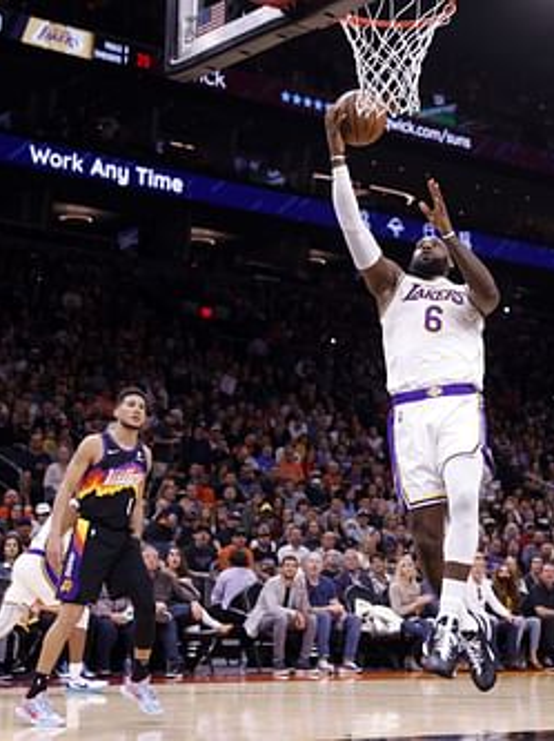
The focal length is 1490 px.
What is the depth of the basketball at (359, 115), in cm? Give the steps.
Opposite edges: (360, 89), (360, 147)
Actual size ≈ 27.9 cm
Apparent size = 147 − 89 = 58 px
Distance from the camera = focal length × actual size / apparent size = 1490 × 27.9 / 58 = 716.7 cm
